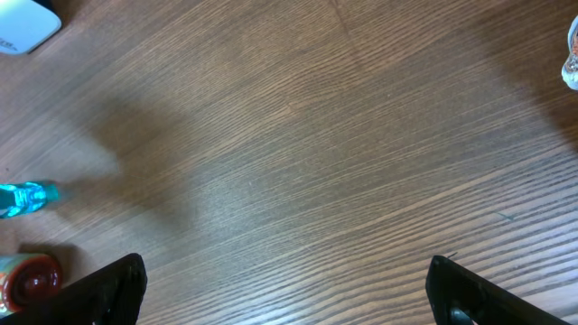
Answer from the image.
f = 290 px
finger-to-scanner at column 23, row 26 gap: 41.4 centimetres
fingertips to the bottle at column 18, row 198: 39.1 centimetres
